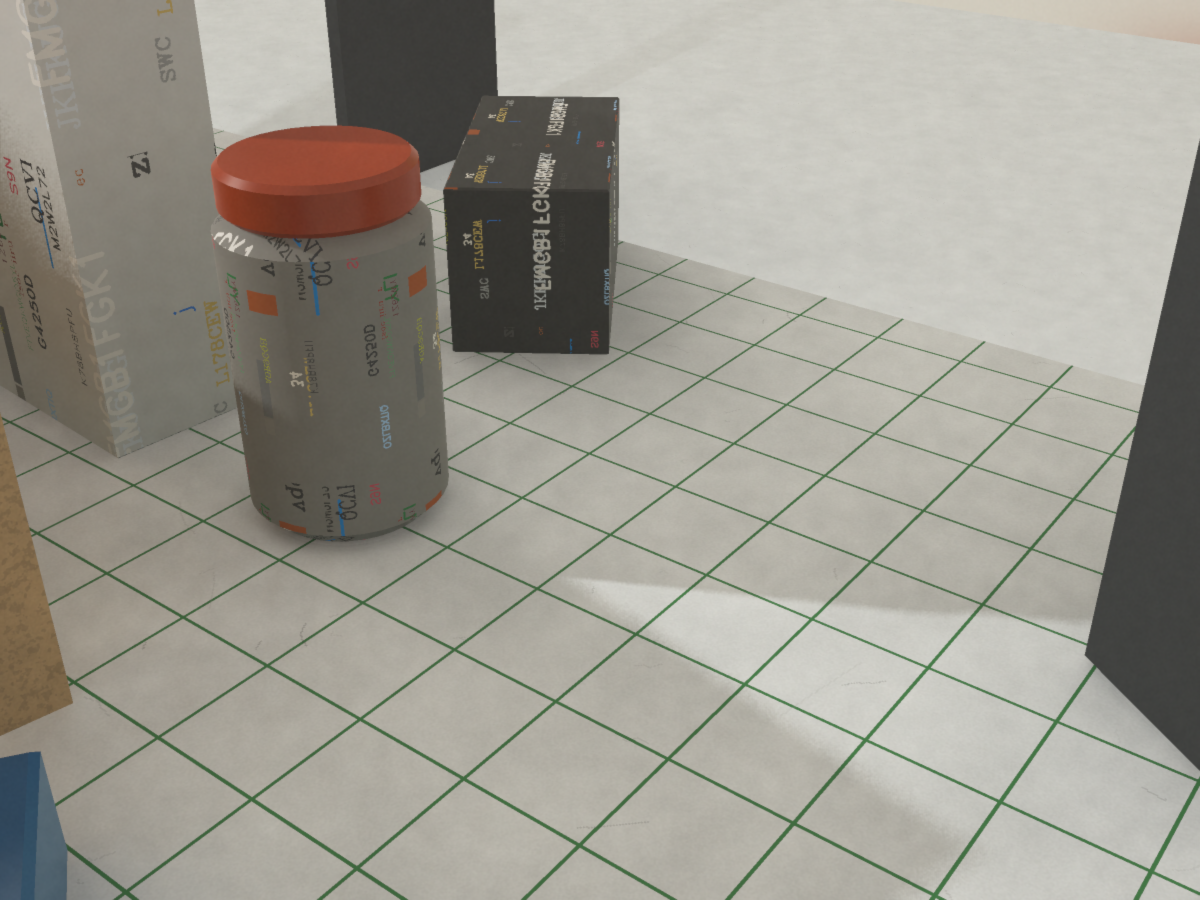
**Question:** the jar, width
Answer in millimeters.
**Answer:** 61

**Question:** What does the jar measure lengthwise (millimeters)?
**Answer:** 124

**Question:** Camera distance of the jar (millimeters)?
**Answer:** 383

